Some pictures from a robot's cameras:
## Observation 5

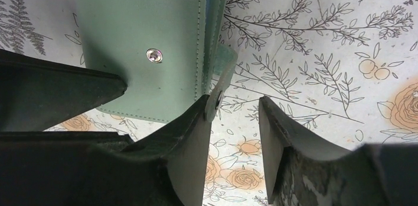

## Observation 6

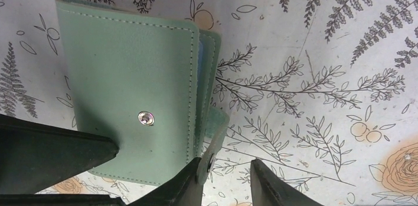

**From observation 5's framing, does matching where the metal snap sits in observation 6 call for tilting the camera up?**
Yes.

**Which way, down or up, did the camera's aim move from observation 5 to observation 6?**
Up.

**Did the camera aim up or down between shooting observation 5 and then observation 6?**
Up.

